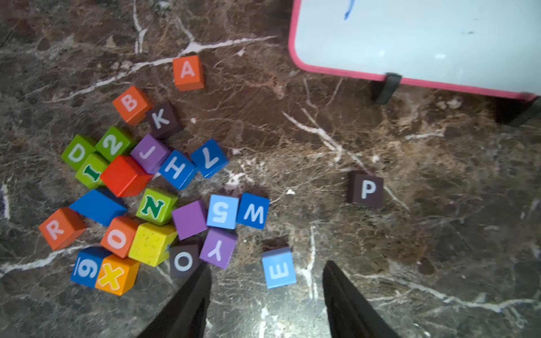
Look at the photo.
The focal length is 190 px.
Across, is the orange cube at pixel column 132, row 104 bigger than 5.3 cm?
A: Yes
B: No
B: No

